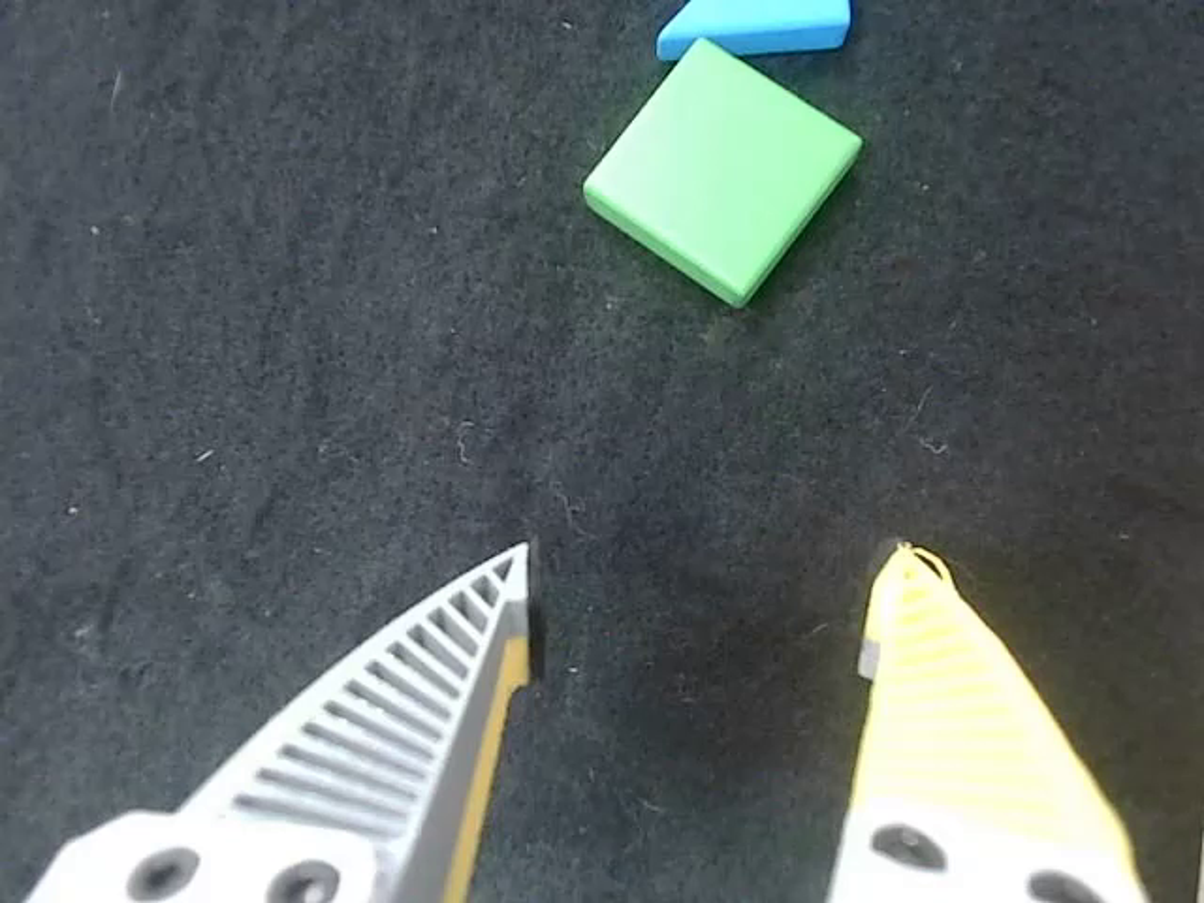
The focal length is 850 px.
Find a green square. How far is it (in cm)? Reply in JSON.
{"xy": [725, 170], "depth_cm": 15.1}
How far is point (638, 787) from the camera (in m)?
0.144
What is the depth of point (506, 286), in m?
0.159
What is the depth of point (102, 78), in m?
0.177
